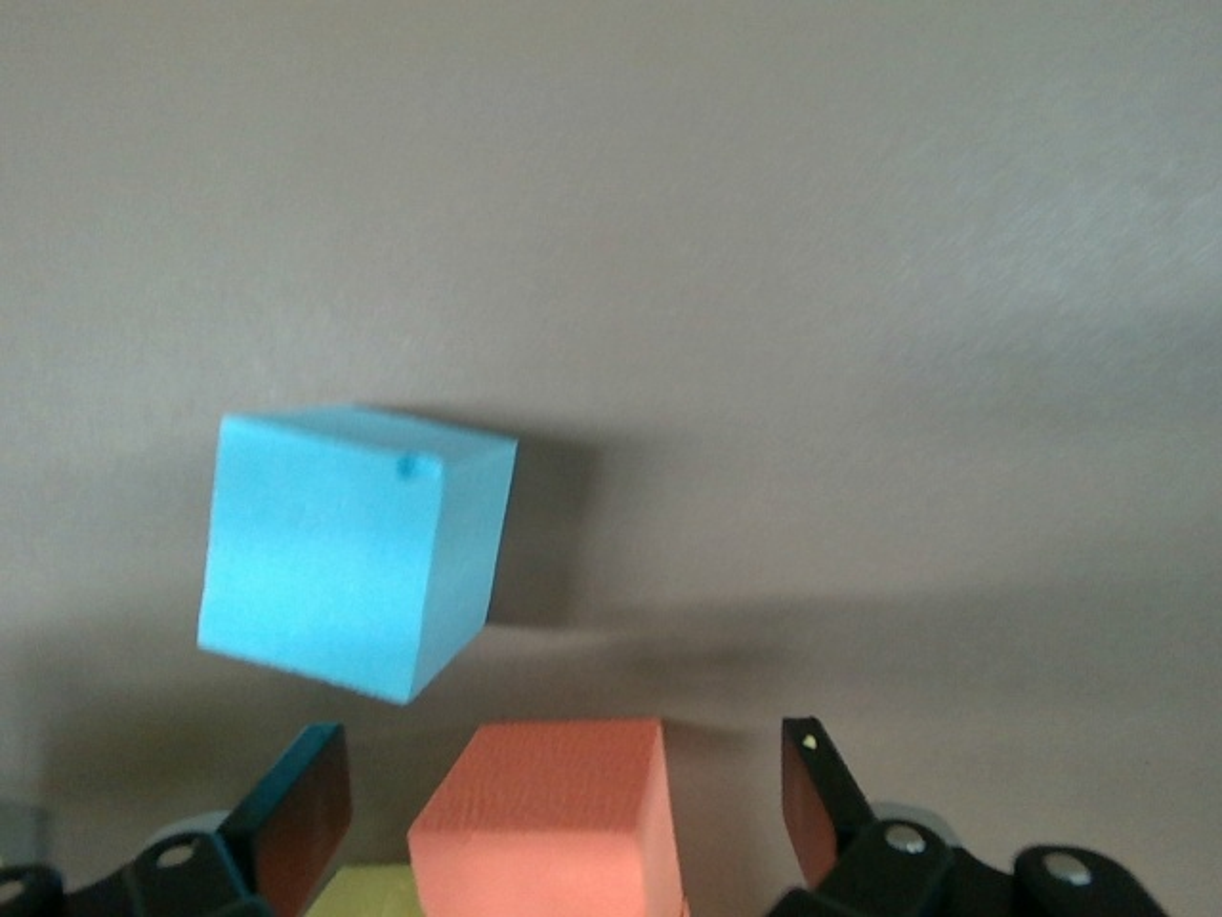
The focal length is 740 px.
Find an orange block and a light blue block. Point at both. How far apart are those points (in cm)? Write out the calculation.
Orange block: at (548, 820), depth ≈ 17.8 cm
Light blue block: at (358, 516), depth ≈ 17.4 cm
Gap across the image ≈ 8.6 cm
Depth gap = 17.8 − 17.4 = 0.4 cm
Total distance = √(gap across the image² + depth gap²) = √(8.6² + 0.4²) = 8.6 cm
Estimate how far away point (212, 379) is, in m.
0.24
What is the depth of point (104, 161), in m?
0.24
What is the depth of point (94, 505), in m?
0.26
